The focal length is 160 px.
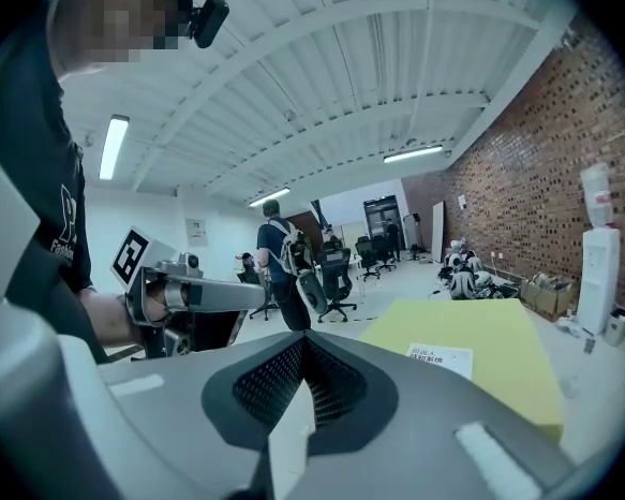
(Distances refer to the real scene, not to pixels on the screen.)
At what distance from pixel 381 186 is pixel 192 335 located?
6.40 meters

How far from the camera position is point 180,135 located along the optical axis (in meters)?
1.55

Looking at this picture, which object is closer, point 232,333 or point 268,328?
point 232,333

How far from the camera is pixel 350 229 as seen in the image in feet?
18.72

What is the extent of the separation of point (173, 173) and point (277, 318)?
10.792 ft

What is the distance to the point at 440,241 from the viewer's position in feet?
13.53

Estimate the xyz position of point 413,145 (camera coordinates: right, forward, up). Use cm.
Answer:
(223.3, 292.6, 231.2)

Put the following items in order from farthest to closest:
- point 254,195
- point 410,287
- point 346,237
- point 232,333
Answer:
point 346,237 → point 254,195 → point 410,287 → point 232,333

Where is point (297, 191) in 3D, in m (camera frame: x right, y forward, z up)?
(-0.421, 4.467, 1.669)

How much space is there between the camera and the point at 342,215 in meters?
5.62

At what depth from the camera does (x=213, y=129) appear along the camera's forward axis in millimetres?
1701

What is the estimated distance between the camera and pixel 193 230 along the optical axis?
2857 mm

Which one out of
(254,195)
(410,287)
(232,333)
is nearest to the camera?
(232,333)

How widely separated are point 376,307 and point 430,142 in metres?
3.69

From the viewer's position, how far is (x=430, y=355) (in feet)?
1.11

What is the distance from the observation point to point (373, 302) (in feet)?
8.51

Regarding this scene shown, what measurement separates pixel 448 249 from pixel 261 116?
4888 millimetres

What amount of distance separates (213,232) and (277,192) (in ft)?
5.60

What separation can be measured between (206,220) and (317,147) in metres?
2.79

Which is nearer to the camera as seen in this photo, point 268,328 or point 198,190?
point 268,328

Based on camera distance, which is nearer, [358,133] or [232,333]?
[232,333]

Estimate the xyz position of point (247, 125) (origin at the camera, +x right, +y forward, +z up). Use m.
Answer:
(-0.884, 1.826, 1.731)

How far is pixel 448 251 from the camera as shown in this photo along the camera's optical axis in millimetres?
3460
